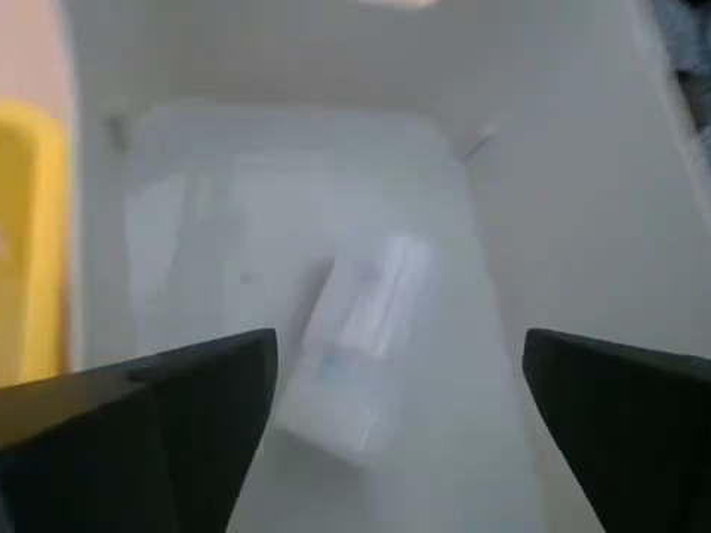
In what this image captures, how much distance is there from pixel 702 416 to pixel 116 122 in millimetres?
162

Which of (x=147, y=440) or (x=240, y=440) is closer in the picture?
(x=147, y=440)

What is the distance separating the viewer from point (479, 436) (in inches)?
5.95

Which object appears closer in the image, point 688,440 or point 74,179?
point 688,440

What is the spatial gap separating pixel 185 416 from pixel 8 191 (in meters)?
0.066

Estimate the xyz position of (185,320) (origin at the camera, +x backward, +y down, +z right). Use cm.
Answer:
(-14.1, 1.6, -5.0)

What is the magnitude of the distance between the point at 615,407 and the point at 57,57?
17.5 cm

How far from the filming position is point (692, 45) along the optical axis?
48.7cm

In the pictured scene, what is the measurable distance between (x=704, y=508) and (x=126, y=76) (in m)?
0.178

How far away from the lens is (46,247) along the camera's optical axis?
0.265 feet

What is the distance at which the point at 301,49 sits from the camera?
0.178 meters

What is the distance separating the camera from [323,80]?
18.6 centimetres

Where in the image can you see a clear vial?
(356,339)

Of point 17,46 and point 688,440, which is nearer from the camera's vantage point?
point 688,440

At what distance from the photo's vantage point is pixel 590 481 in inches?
3.27

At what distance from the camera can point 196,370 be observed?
69 millimetres

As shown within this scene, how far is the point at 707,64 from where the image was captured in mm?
485

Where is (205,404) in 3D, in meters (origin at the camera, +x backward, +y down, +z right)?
(-0.067, 0.020, -0.021)
